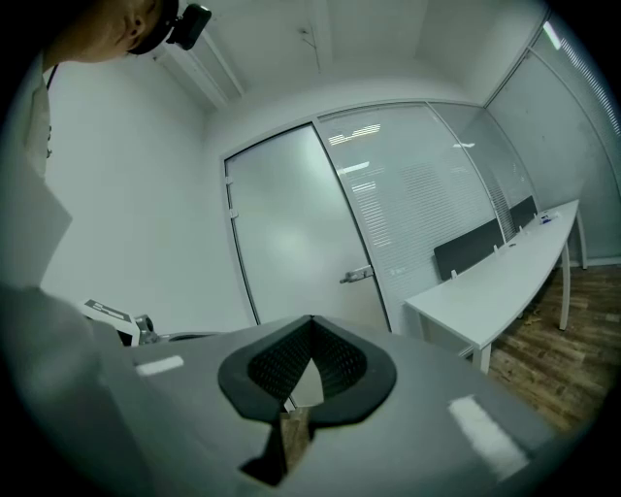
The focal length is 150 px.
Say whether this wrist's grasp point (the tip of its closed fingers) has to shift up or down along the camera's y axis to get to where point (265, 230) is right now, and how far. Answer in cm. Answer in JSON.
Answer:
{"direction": "up", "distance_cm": 16.3}

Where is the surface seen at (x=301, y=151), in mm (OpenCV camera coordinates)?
(-85, -749, 1048)

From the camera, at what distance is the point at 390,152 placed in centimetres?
92.3

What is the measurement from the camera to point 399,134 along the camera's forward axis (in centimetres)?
92.5

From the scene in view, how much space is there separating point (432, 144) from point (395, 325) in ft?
4.725

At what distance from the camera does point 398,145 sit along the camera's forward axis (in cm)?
91.8

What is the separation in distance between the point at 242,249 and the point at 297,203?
531mm

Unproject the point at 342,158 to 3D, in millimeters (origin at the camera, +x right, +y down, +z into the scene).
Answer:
(221, -643, 975)

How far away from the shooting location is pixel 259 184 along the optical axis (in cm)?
106.7

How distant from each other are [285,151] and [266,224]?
629 mm

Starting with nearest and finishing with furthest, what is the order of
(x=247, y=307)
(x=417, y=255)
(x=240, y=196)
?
1. (x=417, y=255)
2. (x=247, y=307)
3. (x=240, y=196)

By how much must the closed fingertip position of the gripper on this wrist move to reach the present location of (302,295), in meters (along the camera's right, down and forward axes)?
(-0.056, 0.271, 0.820)

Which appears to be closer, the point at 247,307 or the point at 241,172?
the point at 247,307

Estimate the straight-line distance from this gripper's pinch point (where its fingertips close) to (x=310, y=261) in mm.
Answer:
838

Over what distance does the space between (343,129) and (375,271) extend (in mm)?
1128

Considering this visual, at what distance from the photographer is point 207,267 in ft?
3.037

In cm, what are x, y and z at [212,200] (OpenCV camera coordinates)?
(-85.0, -39.2, 109.1)

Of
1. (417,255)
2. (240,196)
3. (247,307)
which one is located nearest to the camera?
(417,255)

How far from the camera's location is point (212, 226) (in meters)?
1.048

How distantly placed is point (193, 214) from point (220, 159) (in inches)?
23.70

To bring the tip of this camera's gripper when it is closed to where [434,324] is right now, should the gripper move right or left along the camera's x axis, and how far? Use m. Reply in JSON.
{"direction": "right", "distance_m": 0.648}

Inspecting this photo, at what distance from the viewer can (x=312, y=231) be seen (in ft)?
3.157

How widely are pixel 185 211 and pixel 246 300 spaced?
2.670 ft

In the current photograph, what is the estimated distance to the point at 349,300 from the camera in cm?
87.9

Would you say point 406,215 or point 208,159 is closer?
point 406,215

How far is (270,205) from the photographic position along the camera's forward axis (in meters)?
1.031

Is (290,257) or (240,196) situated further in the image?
(240,196)
